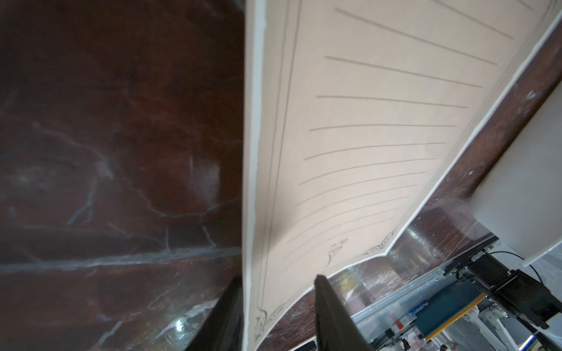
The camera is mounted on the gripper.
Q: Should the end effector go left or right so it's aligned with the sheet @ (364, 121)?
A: right
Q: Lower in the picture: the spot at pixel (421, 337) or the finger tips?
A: the spot at pixel (421, 337)
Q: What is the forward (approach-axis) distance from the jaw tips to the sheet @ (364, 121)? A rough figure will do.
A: 0.03m
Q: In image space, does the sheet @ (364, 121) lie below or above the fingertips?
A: above
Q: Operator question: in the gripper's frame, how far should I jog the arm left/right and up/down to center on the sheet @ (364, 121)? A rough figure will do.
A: right 0.04m; up 0.07m
